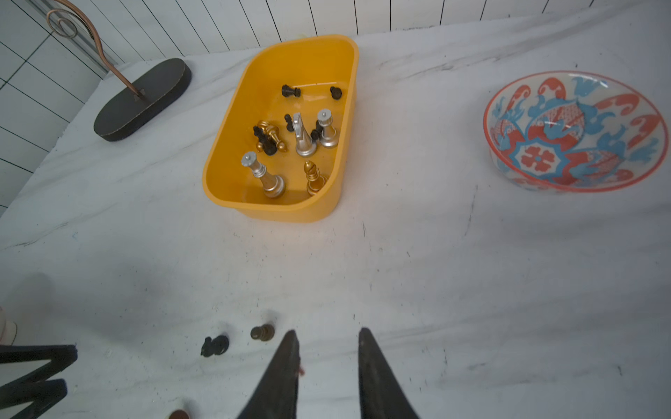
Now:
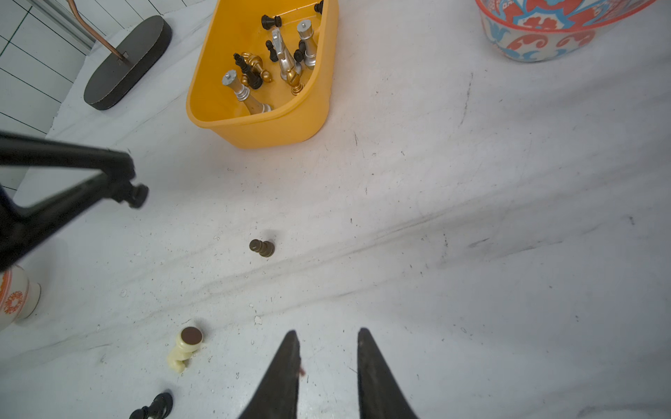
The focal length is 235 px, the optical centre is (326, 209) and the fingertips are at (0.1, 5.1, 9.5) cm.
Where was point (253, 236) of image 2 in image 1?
[253, 315]
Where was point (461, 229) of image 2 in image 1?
[460, 348]
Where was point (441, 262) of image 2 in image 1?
[440, 381]
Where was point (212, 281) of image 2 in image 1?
[206, 357]
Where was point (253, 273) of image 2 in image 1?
[250, 356]
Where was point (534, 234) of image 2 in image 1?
[530, 367]
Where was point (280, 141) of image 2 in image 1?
[289, 220]
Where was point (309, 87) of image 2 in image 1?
[325, 191]
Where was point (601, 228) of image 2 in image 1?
[594, 375]
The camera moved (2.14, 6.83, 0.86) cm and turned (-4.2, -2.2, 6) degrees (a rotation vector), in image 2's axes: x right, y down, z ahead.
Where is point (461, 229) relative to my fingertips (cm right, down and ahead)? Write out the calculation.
Same point in image 1: (460, 348)
Lens distortion: small, but non-square pixels can throw off triangulation
Estimated depth ~ 19.7 cm
Right of the camera = (x - centre x) * depth / focal length = (461 - 326) * 19.7 / 235 = 11.3 cm
Down from the camera = (y - centre y) * depth / focal length = (229 - 209) * 19.7 / 235 = 1.7 cm
Offset = (right, down, depth) - fingertips = (11.3, 1.7, 19.7) - (0.1, 5.1, 9.5) = (11.2, -3.4, 10.2) cm
Is that point where the fingertips would close? no
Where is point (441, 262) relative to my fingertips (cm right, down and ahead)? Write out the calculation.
Same point in image 1: (440, 381)
Lens distortion: small, but non-square pixels can throw off triangulation
Estimated depth ~ 19.4 cm
Right of the camera ~ 9.5 cm
Down from the camera ~ 4.1 cm
Offset = (right, down, depth) - fingertips = (9.5, 4.1, 19.4) - (0.1, 5.1, 9.5) = (9.4, -1.0, 9.9) cm
Is that point where the fingertips would close? no
